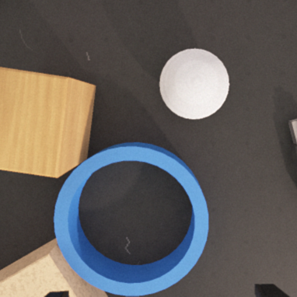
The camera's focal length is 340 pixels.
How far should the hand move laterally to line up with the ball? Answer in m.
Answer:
0.017 to the right
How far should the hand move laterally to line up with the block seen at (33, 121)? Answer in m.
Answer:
0.060 to the left
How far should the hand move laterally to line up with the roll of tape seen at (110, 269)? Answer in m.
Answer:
0.032 to the left
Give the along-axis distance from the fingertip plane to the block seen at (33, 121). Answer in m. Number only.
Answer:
0.040
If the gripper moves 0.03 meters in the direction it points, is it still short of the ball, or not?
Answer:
Yes
